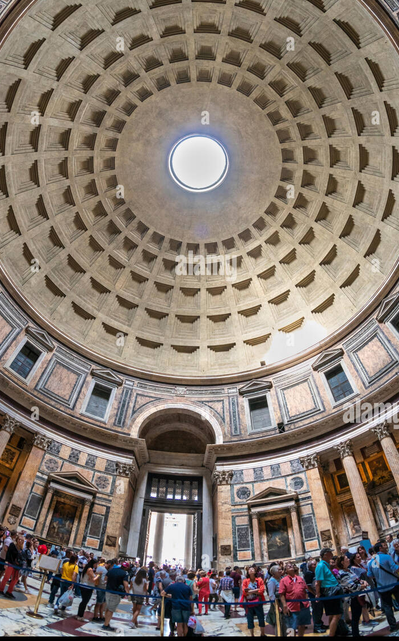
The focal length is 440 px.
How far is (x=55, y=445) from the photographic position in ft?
79.6

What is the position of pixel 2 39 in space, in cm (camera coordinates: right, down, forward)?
(-887, -1265, 1932)

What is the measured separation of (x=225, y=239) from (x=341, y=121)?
11.9 m

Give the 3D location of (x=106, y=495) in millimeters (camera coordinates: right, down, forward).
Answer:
(-4898, 9147, 24070)

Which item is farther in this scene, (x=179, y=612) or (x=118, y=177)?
(x=118, y=177)

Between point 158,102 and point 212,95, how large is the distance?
3833 mm

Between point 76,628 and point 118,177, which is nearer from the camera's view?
point 76,628

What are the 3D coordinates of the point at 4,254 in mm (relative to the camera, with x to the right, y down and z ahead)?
(-11708, -3967, 26556)

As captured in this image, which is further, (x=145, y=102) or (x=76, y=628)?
(x=145, y=102)

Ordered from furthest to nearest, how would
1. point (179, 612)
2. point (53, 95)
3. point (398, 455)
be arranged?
1. point (53, 95)
2. point (398, 455)
3. point (179, 612)

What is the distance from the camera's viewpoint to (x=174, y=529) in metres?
50.3

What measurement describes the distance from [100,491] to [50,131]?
2151cm

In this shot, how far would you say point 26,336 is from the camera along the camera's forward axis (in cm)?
2649

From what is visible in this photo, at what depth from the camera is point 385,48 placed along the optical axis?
2112cm

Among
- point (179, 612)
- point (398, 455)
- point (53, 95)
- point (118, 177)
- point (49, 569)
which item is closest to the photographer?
point (179, 612)

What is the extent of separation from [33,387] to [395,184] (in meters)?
24.0

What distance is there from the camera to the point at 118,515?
23597 millimetres

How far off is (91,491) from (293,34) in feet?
92.4

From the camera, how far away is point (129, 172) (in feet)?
106

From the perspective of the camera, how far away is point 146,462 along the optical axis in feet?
94.6

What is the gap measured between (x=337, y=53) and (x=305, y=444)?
73.2 feet

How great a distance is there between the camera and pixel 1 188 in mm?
25934

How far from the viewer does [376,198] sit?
89.4ft
